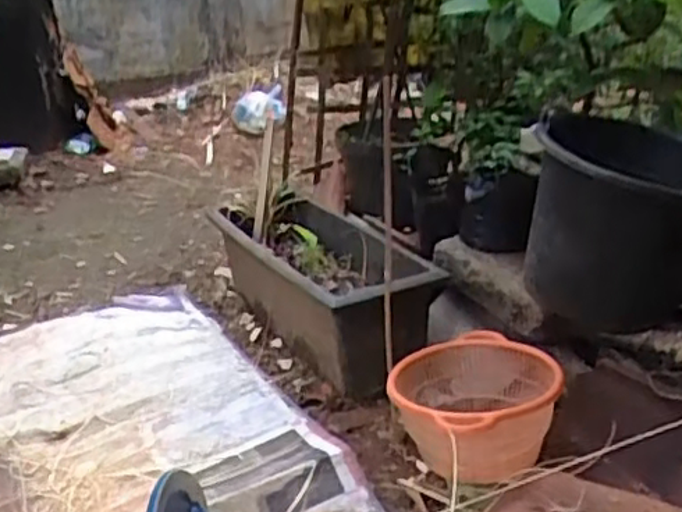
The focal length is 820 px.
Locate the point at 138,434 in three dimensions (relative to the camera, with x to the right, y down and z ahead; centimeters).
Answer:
(-34.1, 30.1, 137.5)

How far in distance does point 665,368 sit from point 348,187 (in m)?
0.99

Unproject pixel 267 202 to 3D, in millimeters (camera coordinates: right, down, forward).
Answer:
(-163, -119, 1820)

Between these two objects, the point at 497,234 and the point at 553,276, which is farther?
the point at 497,234

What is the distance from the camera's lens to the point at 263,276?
155.9 centimetres

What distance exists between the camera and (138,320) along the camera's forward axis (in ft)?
5.61

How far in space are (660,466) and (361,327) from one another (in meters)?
0.51

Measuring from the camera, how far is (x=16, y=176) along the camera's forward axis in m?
2.73

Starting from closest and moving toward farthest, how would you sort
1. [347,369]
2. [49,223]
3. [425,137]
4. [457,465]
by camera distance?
[457,465], [347,369], [425,137], [49,223]

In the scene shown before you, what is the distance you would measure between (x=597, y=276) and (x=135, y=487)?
770mm

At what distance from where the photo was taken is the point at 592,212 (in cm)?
118.6

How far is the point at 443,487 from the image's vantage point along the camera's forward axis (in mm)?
1193

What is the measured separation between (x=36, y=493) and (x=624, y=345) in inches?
35.61

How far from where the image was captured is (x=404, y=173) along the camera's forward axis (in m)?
1.75

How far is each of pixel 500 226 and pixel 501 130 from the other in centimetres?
45.7

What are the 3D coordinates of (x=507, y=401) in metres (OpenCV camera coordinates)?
(0.267, 0.233, 1.327)

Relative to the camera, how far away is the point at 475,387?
1.31 m

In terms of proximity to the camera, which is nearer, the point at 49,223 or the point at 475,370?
the point at 475,370

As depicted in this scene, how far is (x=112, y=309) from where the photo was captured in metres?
1.77

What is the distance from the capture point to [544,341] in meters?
1.32

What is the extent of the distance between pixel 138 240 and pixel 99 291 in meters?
0.35

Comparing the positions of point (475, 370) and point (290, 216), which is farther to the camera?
point (290, 216)

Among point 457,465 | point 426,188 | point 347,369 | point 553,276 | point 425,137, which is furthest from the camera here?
point 425,137
